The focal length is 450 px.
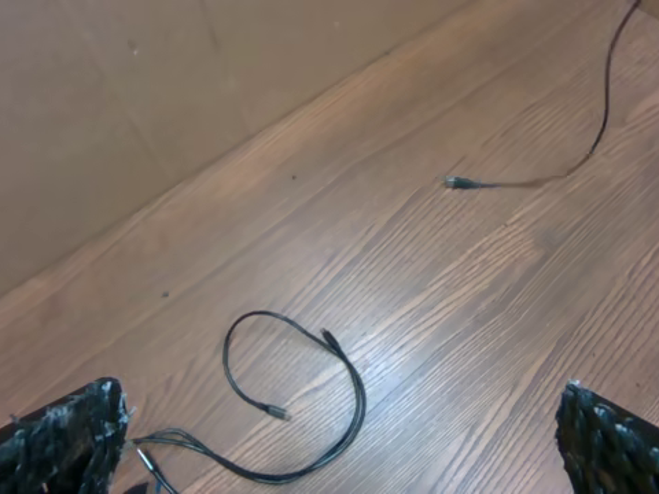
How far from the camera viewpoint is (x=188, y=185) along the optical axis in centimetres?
71.2

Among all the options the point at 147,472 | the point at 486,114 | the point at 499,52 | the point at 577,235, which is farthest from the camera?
the point at 499,52

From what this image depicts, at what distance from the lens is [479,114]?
2.414ft

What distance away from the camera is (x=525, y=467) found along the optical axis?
0.497 m

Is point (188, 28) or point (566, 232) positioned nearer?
point (188, 28)

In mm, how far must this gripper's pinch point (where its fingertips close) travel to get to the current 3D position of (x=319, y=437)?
475

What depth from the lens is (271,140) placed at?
29.24 inches

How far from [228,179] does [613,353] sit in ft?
1.952

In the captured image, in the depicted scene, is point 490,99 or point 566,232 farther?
point 490,99

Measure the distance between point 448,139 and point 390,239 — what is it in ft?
0.686

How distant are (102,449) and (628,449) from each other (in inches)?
3.76

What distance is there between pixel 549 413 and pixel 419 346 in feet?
0.564

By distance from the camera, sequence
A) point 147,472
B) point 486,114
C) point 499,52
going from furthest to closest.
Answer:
point 499,52
point 486,114
point 147,472

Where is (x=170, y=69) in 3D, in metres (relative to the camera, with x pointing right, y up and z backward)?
(-0.202, 0.227, -0.578)

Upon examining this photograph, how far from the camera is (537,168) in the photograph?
2.231ft

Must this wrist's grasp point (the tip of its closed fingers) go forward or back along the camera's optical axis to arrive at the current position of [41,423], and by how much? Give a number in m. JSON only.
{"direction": "back", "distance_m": 0.023}

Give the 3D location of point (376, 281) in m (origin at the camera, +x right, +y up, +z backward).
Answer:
(0.066, -0.048, -0.614)

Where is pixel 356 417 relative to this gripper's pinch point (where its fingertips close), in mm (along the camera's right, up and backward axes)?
(30, -172, -439)

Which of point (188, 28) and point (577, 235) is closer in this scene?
point (188, 28)

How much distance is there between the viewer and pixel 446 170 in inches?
27.15

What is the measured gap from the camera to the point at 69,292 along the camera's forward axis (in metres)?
0.643

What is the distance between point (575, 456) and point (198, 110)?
65.2cm

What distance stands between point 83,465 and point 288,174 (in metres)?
0.642

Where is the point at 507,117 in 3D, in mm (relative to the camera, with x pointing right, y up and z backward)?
(298, 217, -730)

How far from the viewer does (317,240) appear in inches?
25.61

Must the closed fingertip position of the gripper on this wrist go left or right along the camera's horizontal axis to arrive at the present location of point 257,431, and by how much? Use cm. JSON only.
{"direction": "left", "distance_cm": 8.9}

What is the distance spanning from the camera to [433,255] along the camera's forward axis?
0.625 metres
